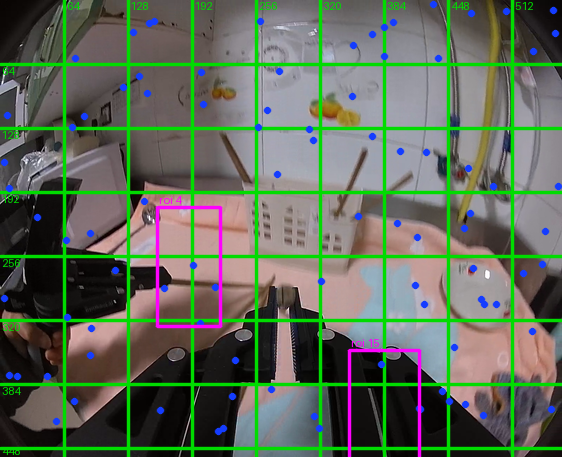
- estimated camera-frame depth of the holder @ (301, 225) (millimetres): 340
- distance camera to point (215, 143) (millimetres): 460
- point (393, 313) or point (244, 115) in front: point (393, 313)
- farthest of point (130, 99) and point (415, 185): point (130, 99)
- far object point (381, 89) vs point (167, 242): point (167, 242)
